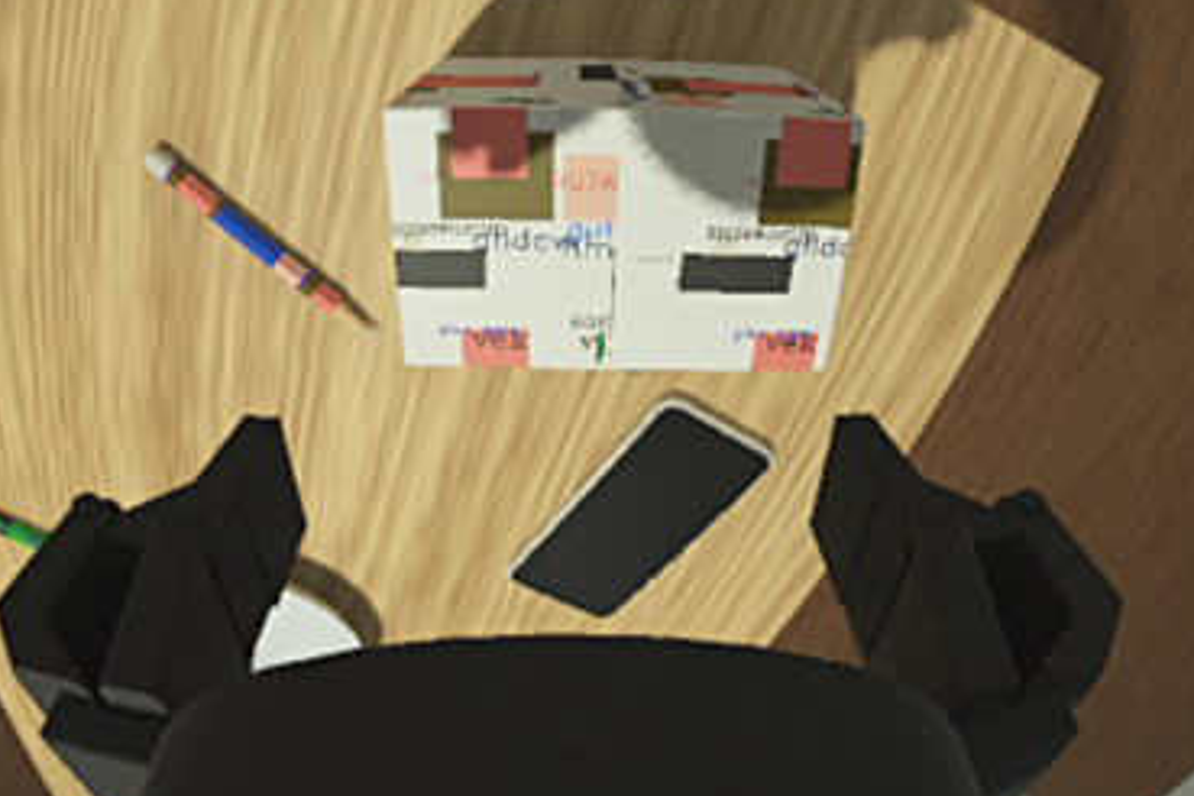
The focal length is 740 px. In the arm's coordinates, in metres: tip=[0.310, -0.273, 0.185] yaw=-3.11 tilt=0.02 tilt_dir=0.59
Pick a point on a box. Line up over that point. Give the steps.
Box: pixel (619, 215)
Spot straight below the gripper: (565, 237)
Offset right in the image ≈ 0.015 m
Offset up in the image ≈ 0.007 m
Image right, in the arm's axes = (cos(yaw), sin(yaw)) = (cos(-3.11), sin(-3.11)) = (-1.000, -0.032)
Image up, in the arm's axes = (-sin(yaw), cos(yaw)) = (0.032, -1.000)
Move = offset right · image right + offset up · image up = 0.015 · (-1.000, -0.032) + 0.007 · (0.032, -1.000) = (-0.015, -0.007) m
Target = tip + move = (0.310, -0.273) + (-0.015, -0.007) = (0.295, -0.280) m
Length of the move = √((-0.015)² + (-0.007)²) = 0.017 m
Lined up before moving (within 0.02 m)? 0.017 < 0.02, so yes
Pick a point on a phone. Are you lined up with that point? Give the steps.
Phone: pixel (642, 509)
Spot straight below the gripper: (565, 237)
Offset right in the image ≈ 0.039 m
Offset up in the image ≈ -0.180 m
Image right, in the arm's axes = (cos(yaw), sin(yaw)) = (cos(-3.11), sin(-3.11)) = (-1.000, -0.032)
Image up, in the arm's axes = (-sin(yaw), cos(yaw)) = (0.032, -1.000)
Move = offset right · image right + offset up · image up = 0.039 · (-1.000, -0.032) + (-0.180) · (0.032, -1.000) = (-0.045, 0.179) m
Target = tip + move = (0.310, -0.273) + (-0.045, 0.179) = (0.265, -0.094) m
Length of the move = √((-0.045)² + 0.179²) = 0.185 m
Lined up (within 0.02 m)? 0.185 ≥ 0.02, so no
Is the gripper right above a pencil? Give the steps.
Pencil: pixel (250, 237)
Spot straight below the gripper: (565, 237)
Offset right in the image ≈ -0.134 m
Offset up in the image ≈ -0.033 m
Image right, in the arm's axes = (cos(yaw), sin(yaw)) = (cos(-3.11), sin(-3.11)) = (-1.000, -0.032)
Image up, in the arm's axes = (-sin(yaw), cos(yaw)) = (0.032, -1.000)
Move = offset right · image right + offset up · image up = -0.134 · (-1.000, -0.032) + (-0.033) · (0.032, -1.000) = (0.133, 0.037) m
Target = tip + move = (0.310, -0.273) + (0.133, 0.037) = (0.443, -0.236) m
Length of the move = √(0.133² + 0.037²) = 0.138 m
Lined up (within 0.02 m)? 0.138 ≥ 0.02, so no
